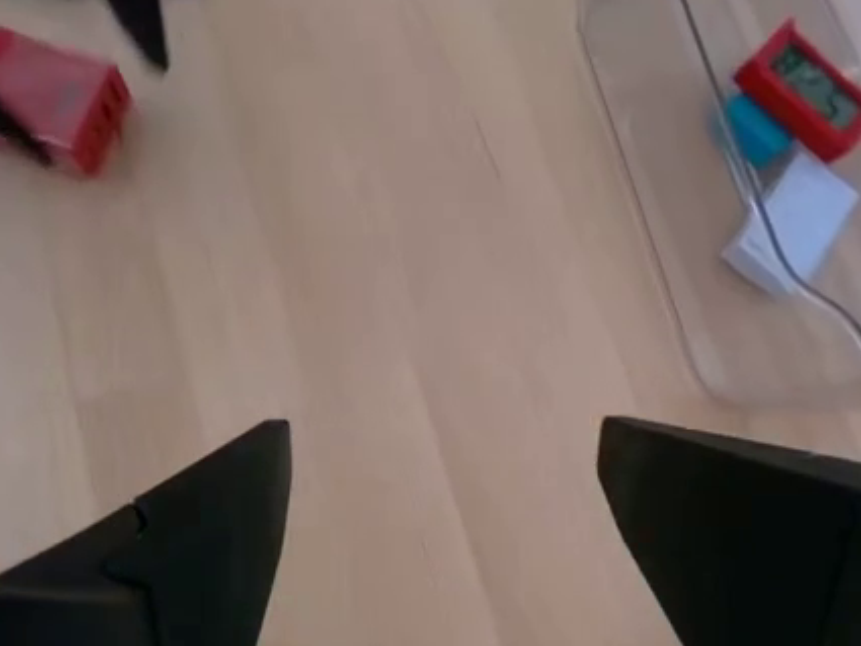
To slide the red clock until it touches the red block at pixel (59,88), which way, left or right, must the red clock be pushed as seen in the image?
left
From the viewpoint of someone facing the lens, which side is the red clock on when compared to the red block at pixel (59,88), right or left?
left
